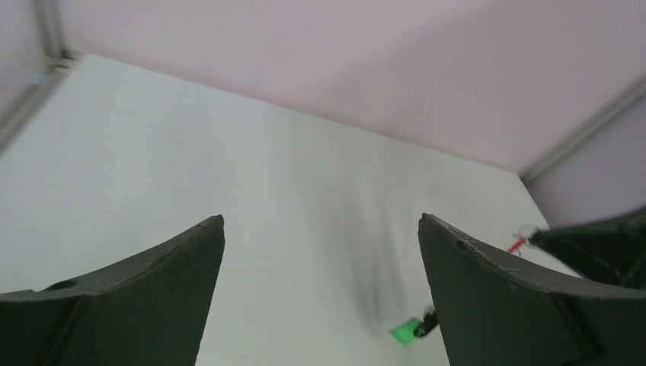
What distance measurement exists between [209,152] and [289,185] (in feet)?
0.485

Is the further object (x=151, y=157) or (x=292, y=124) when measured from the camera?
(x=292, y=124)

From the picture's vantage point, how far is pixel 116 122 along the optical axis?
52.4 centimetres

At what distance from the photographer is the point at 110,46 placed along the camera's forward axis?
0.601 metres

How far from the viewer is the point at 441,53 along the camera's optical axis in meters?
0.662

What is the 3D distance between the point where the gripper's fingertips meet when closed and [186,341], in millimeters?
69

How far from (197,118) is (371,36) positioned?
36.1 centimetres

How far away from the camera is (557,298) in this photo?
6.2 centimetres

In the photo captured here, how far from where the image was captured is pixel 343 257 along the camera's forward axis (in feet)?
1.741

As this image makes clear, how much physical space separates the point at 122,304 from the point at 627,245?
0.364 m

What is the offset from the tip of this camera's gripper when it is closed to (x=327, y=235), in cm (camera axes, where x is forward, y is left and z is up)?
(39.5, -0.5, -6.8)

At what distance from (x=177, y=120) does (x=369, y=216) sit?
0.386 m

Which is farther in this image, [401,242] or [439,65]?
[439,65]

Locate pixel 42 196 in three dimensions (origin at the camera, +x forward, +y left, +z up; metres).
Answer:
(0.408, 0.356, -0.016)

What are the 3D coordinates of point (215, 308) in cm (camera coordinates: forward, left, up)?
(40.6, 13.6, -15.5)

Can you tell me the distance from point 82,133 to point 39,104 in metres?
0.087

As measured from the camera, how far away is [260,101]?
700 mm

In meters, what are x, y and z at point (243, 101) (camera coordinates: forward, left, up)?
(0.678, 0.170, 0.169)

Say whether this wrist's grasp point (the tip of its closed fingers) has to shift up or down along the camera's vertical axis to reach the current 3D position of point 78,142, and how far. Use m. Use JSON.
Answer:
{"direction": "up", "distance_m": 0.079}

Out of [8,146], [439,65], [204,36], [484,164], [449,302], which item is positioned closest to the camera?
[449,302]

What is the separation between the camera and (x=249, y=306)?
42.3 cm

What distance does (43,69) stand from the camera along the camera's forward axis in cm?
57.1

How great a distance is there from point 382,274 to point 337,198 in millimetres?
157

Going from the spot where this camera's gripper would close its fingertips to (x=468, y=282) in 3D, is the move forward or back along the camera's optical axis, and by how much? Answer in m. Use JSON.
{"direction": "back", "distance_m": 0.050}

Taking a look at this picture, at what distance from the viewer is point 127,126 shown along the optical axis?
0.526 meters

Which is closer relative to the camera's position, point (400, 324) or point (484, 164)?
point (400, 324)

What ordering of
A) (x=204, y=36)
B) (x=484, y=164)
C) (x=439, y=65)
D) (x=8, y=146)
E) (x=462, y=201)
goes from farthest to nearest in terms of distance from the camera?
(x=484, y=164) → (x=462, y=201) → (x=439, y=65) → (x=204, y=36) → (x=8, y=146)
